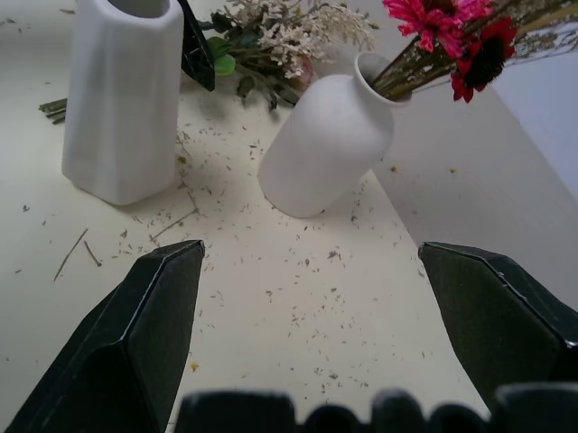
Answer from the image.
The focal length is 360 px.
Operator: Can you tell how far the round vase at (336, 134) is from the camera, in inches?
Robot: 9.6 in
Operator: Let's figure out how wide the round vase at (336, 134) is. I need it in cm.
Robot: 7.2 cm
